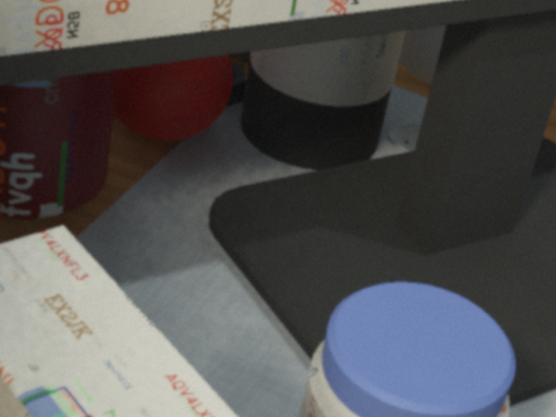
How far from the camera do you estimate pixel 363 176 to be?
25.25 inches

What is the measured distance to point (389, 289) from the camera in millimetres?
421

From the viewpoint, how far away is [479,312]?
1.371 feet

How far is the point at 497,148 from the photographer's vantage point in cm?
57.5

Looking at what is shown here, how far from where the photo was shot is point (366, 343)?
39.7cm

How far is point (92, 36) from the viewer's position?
0.41 meters

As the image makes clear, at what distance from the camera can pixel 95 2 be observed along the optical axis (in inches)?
16.06

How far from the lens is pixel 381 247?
1.953 ft
